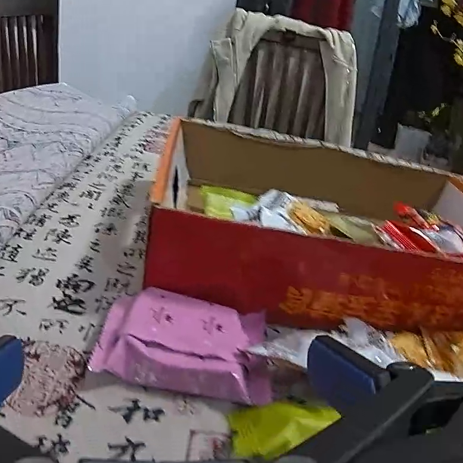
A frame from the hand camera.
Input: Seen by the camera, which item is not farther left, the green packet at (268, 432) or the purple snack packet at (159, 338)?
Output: The green packet.
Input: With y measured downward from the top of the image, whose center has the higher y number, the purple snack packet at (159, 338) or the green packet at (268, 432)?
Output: The green packet.
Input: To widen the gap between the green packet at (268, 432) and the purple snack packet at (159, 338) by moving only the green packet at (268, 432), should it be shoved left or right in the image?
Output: Right.
